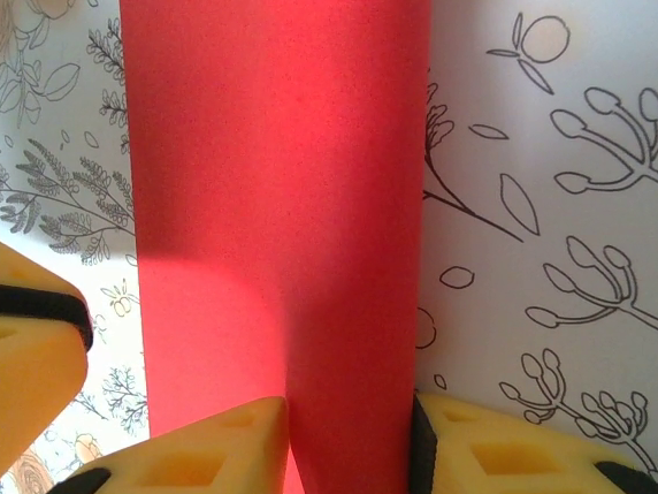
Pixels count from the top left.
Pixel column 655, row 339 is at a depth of 0.067 m.
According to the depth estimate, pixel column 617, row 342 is 0.070 m from the camera.
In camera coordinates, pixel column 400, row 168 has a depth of 0.075 m.
